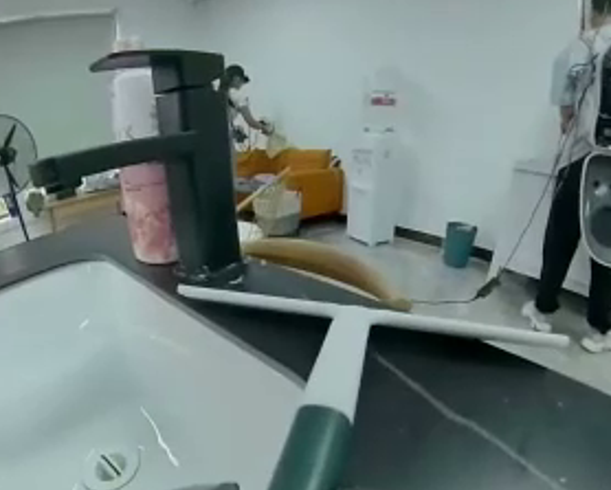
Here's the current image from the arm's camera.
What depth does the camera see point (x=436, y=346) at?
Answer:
~0.19 m
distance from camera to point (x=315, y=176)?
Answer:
~2.90 m
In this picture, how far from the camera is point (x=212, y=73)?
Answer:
~0.25 m
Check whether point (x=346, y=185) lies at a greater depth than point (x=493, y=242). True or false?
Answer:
true
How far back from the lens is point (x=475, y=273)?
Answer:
~2.13 m
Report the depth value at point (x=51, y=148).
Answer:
~3.13 m
